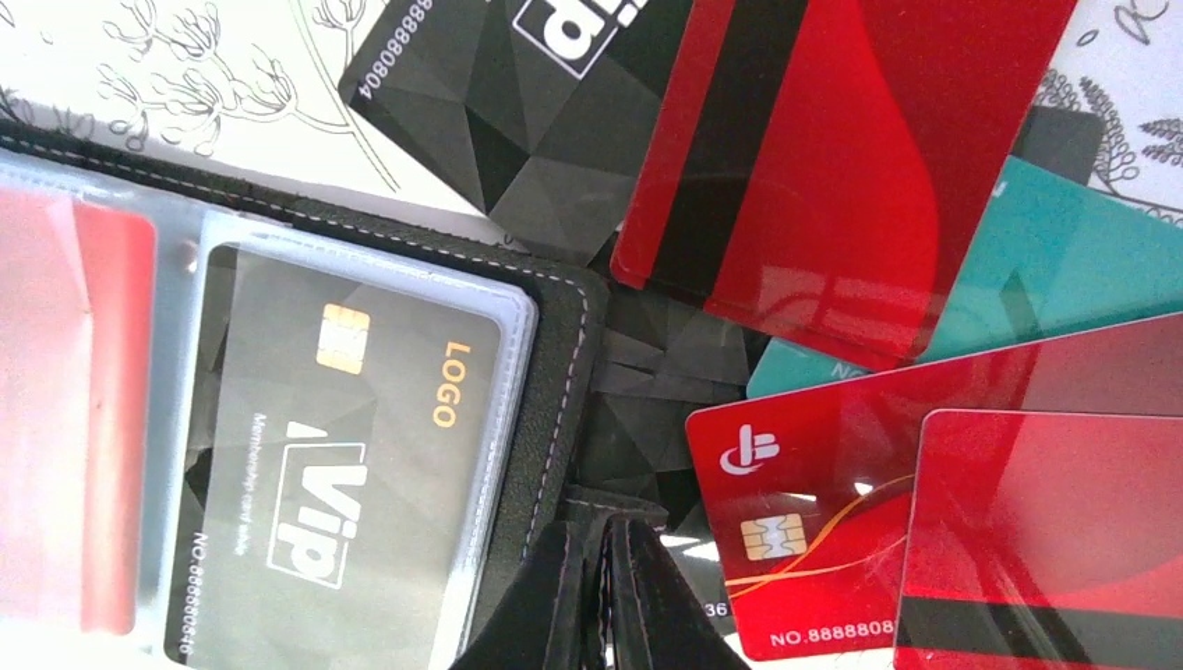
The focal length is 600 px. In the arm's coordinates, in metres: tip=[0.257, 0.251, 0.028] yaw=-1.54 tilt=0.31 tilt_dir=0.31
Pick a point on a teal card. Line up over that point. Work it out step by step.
Teal card: at (1073, 261)
Going straight down, the gripper lands at: (616, 504)
Gap right in the image: about 0.074 m
Gap up in the image: about 0.045 m
Image right, in the arm's axes = (cos(yaw), sin(yaw)) = (cos(-1.54), sin(-1.54)) = (0.031, -1.000)
Image up, in the arm's axes = (-sin(yaw), cos(yaw)) = (1.000, 0.031)
Move = gap right * image right + gap up * image up = 0.074 * (0.031, -1.000) + 0.045 * (1.000, 0.031) = (0.047, -0.073) m
New position = tip + move = (0.257, 0.251) + (0.047, -0.073) = (0.304, 0.178) m
Length of the move = sqrt(0.047^2 + (-0.073)^2) = 0.087 m
Lined up to begin with (within 0.02 m)? 0.087 >= 0.02, so no
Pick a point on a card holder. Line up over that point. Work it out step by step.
Card holder: at (568, 292)
Going straight down, the gripper lands at: (616, 504)
Gap right in the image: about -0.008 m
Gap up in the image: about 0.040 m
Image right, in the arm's axes = (cos(yaw), sin(yaw)) = (cos(-1.54), sin(-1.54)) = (0.031, -1.000)
Image up, in the arm's axes = (-sin(yaw), cos(yaw)) = (1.000, 0.031)
Move = gap right * image right + gap up * image up = -0.008 * (0.031, -1.000) + 0.040 * (1.000, 0.031) = (0.040, 0.009) m
New position = tip + move = (0.257, 0.251) + (0.040, 0.009) = (0.297, 0.260) m
Length of the move = sqrt(0.040^2 + 0.009^2) = 0.041 m
Lined up to begin with (within 0.02 m)? 0.041 >= 0.02, so no
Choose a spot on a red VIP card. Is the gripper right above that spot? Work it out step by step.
Red VIP card: at (844, 110)
Going straight down, the gripper lands at: (616, 504)
Gap right in the image: about 0.037 m
Gap up in the image: about 0.069 m
Image right, in the arm's axes = (cos(yaw), sin(yaw)) = (cos(-1.54), sin(-1.54)) = (0.031, -1.000)
Image up, in the arm's axes = (-sin(yaw), cos(yaw)) = (1.000, 0.031)
Move = gap right * image right + gap up * image up = 0.037 * (0.031, -1.000) + 0.069 * (1.000, 0.031) = (0.070, -0.035) m
New position = tip + move = (0.257, 0.251) + (0.070, -0.035) = (0.327, 0.216) m
Length of the move = sqrt(0.070^2 + (-0.035)^2) = 0.078 m
Lined up (within 0.02 m)? 0.078 >= 0.02, so no
